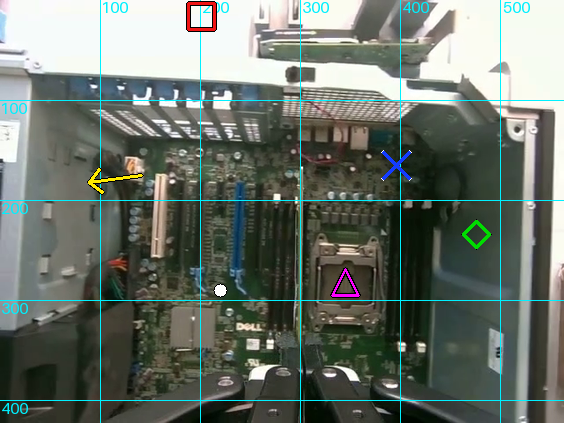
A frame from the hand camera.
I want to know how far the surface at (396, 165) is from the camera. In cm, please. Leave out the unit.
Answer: 37.2
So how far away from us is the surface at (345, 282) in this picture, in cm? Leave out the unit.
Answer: 36.5
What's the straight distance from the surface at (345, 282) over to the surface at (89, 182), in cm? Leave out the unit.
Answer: 26.2
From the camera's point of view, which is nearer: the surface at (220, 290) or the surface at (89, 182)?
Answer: surface at (89, 182)
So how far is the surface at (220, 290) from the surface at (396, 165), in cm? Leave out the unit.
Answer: 22.9
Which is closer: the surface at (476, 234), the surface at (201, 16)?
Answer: surface at (476, 234)
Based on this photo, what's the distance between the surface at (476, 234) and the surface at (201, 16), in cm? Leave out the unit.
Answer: 36.6
